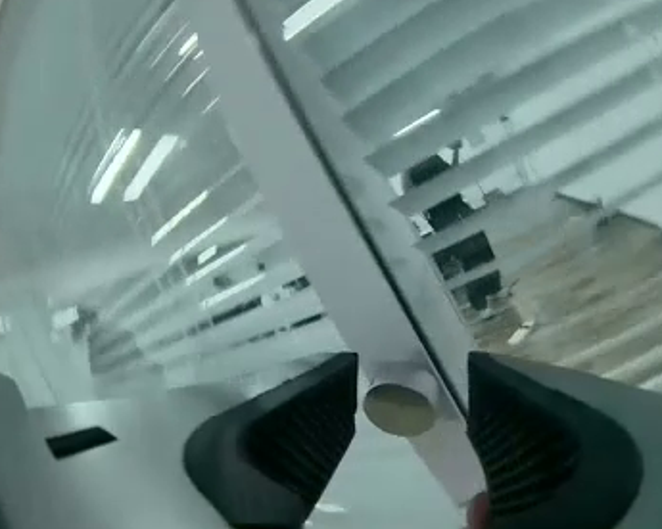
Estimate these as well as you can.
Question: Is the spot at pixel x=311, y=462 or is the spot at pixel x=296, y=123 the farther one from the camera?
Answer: spot at pixel x=296, y=123

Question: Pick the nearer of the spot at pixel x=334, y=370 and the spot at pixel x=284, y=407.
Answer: spot at pixel x=284, y=407

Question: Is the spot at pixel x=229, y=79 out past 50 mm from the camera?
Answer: yes

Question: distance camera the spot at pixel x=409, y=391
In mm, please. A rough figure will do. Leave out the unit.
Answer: 115

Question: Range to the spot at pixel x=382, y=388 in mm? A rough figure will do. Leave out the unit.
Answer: 126

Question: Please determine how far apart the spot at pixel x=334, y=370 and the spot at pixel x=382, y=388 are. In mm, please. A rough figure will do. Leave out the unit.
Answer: 37

